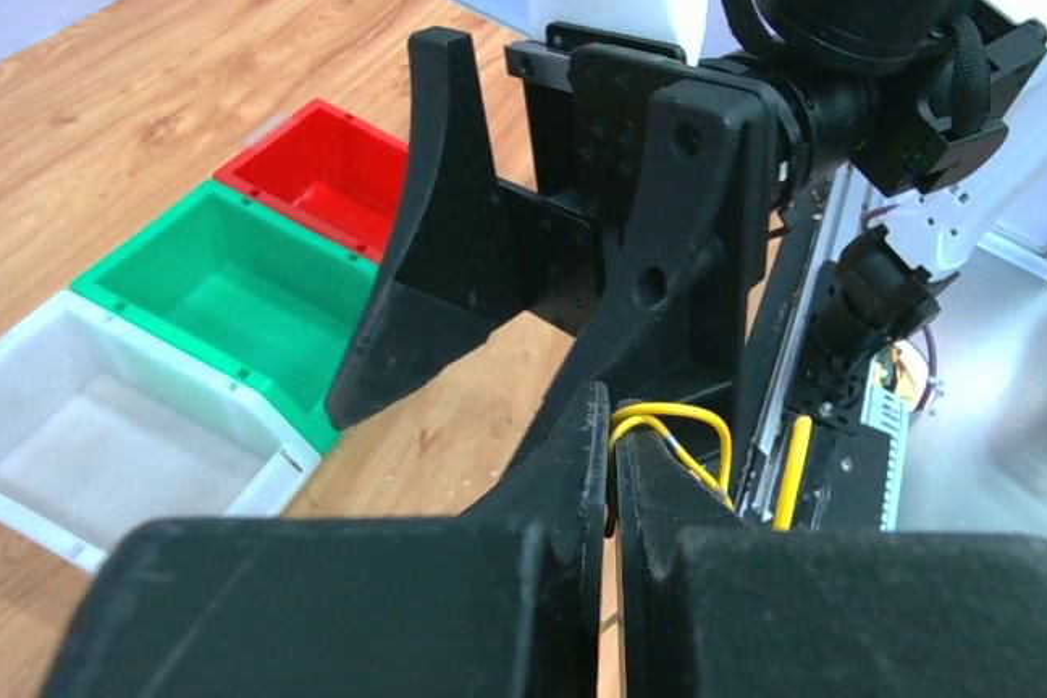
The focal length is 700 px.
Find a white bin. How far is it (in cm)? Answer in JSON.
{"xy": [91, 435], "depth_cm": 45.3}
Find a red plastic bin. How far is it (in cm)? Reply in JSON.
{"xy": [323, 168], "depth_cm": 60.7}
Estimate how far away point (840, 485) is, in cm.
58.7
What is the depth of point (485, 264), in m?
0.228
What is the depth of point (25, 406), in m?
0.426
